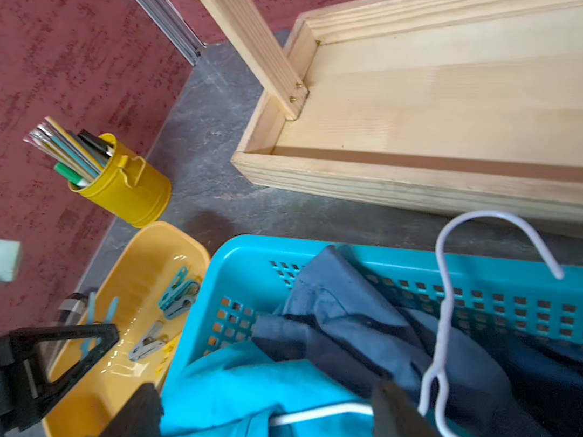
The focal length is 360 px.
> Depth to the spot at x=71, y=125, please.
~0.60 m.
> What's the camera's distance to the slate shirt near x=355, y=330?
~0.24 m.
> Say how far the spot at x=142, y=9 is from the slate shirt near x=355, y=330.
~0.70 m.
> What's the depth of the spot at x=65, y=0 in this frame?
~0.56 m.
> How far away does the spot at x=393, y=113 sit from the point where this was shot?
~0.42 m.
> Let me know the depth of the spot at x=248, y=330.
~0.33 m.
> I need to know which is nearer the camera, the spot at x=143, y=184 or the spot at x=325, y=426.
The spot at x=325, y=426.
